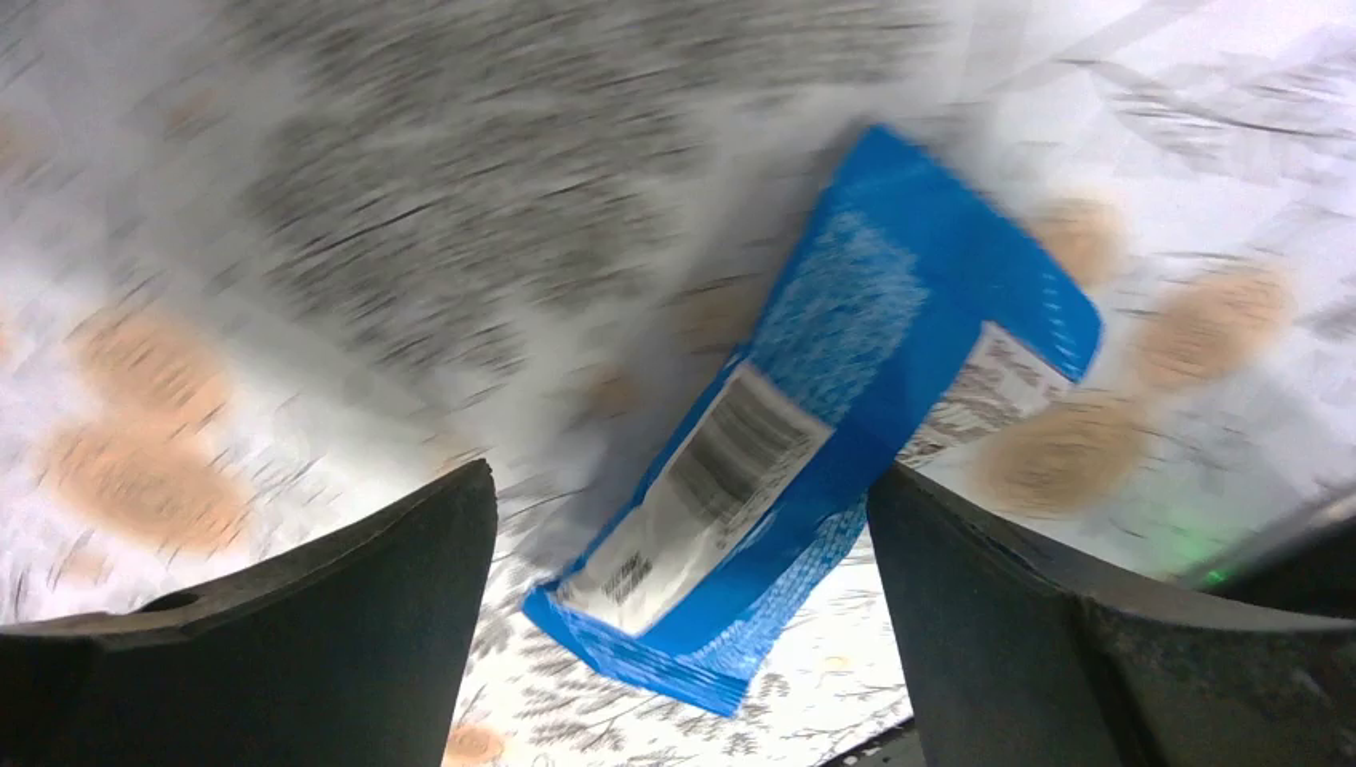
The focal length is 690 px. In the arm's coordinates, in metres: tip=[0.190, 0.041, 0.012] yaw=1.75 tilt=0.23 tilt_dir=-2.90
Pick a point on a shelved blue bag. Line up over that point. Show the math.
Shelved blue bag: pixel (929, 328)
Going straight down, the gripper lands at: (680, 476)
Offset right in the picture ≈ 0.046 m
Offset up in the picture ≈ 0.036 m
Picture right, in the arm's axes = (cos(yaw), sin(yaw)) = (cos(1.75), sin(1.75)) = (-0.178, 0.984)
Picture up, in the arm's axes = (-sin(yaw), cos(yaw)) = (-0.984, -0.178)
Move = offset right × picture right + offset up × picture up = 0.046 × (-0.178, 0.984) + 0.036 × (-0.984, -0.178) = (-0.044, 0.039) m
New position = tip + move = (0.190, 0.041) + (-0.044, 0.039) = (0.146, 0.080) m
Distance to move = √((-0.044)² + 0.039²) = 0.059 m
Lined up before moving (within 0.02 m)? 0.059 ≥ 0.02, so no
